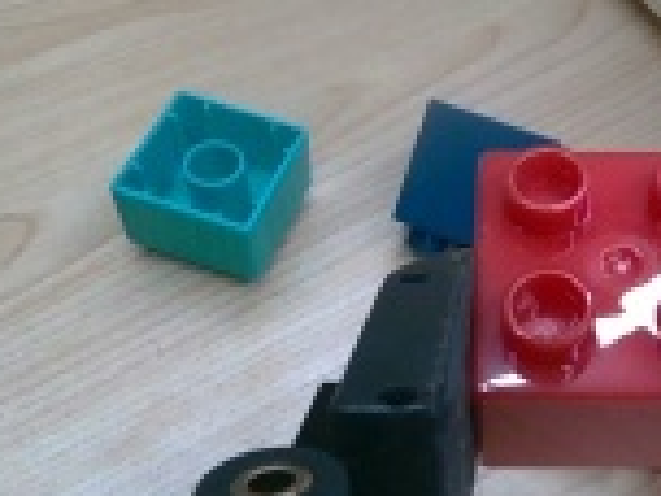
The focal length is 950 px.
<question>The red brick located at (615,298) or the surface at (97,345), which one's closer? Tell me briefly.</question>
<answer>The nearer one is the red brick located at (615,298).</answer>
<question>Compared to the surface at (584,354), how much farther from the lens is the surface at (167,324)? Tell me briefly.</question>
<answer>The surface at (167,324) sits 5.0 in further back.</answer>
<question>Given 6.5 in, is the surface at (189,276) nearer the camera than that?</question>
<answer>No</answer>
